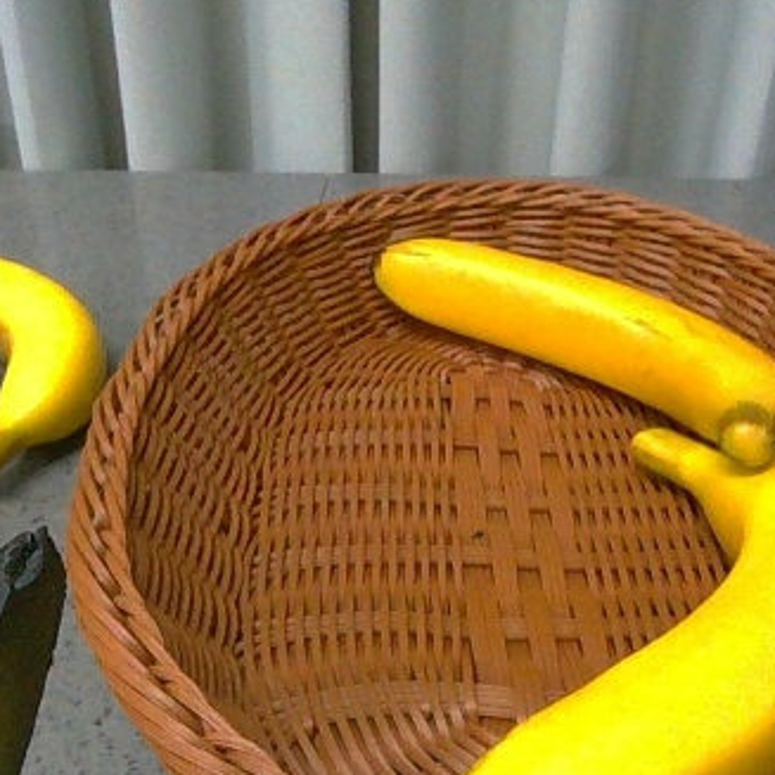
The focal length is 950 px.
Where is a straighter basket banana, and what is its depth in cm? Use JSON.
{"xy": [586, 332], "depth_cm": 36.6}
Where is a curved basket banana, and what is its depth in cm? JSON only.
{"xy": [693, 707], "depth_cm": 20.9}
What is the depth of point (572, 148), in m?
0.633
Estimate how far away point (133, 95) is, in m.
0.624
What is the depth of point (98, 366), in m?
0.385
